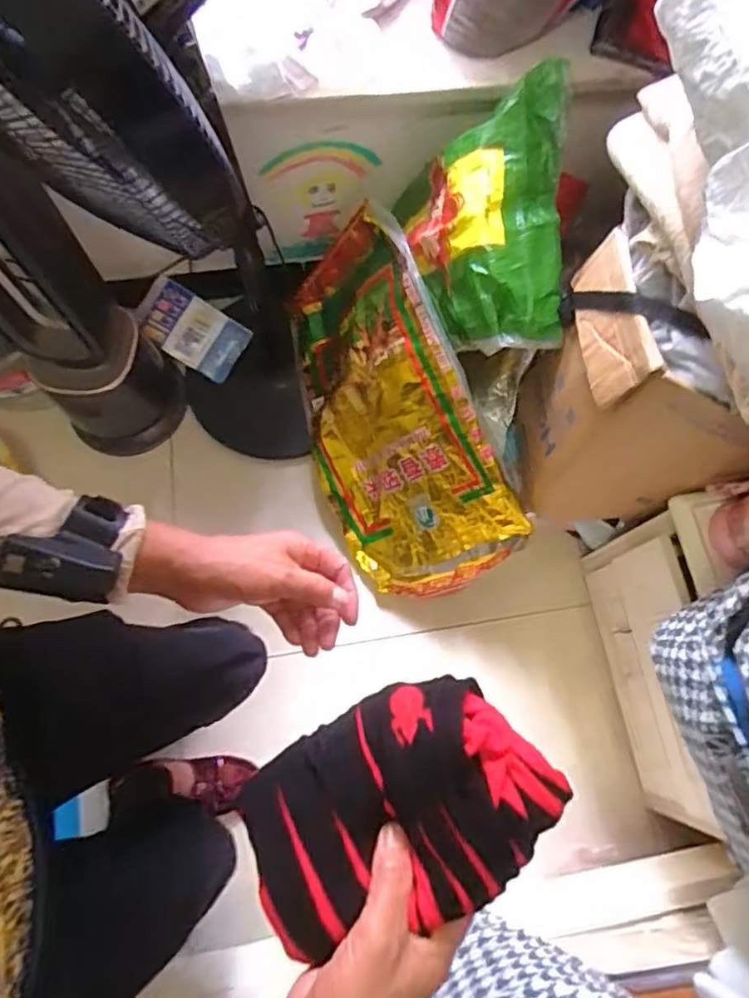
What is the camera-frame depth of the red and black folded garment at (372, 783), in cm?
42.7
